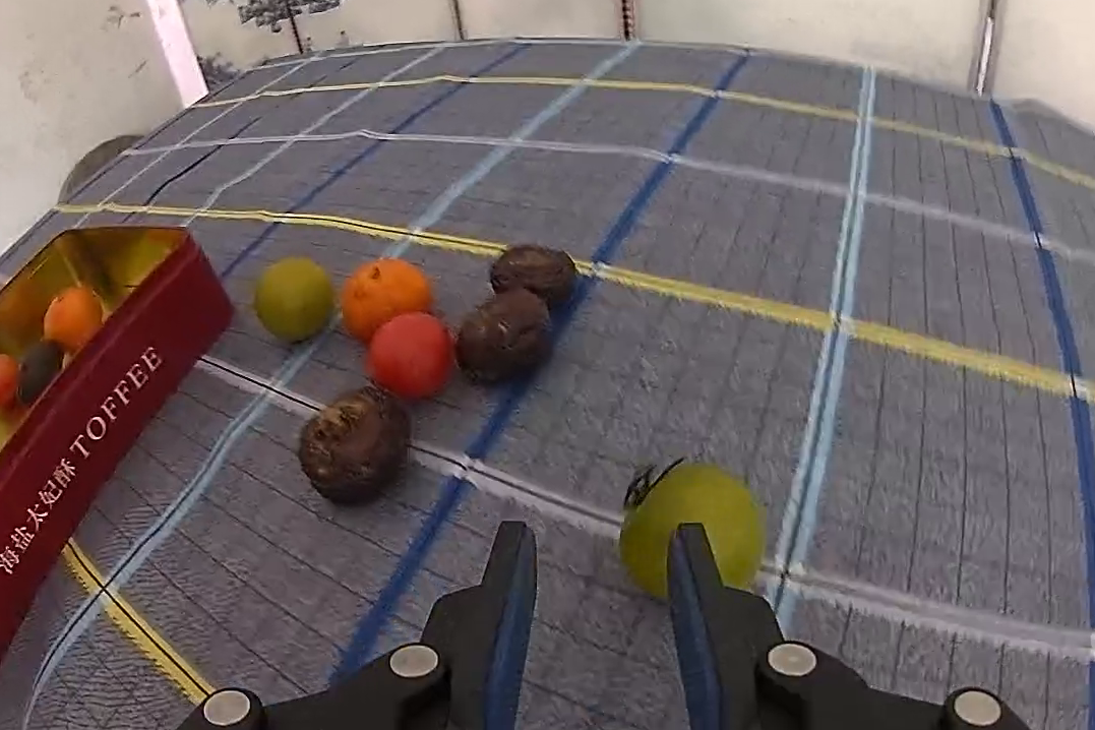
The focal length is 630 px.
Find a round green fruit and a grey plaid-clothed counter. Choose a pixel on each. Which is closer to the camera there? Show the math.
Round green fruit: pixel (727, 513), depth: about 13.9 cm
Grey plaid-clothed counter: pixel (959, 455), depth: about 18.2 cm
Comparison: 13.9 < 18.2
Closer to the camera: round green fruit
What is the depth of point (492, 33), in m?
1.022
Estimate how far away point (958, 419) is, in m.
0.192
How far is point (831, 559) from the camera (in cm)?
16.5
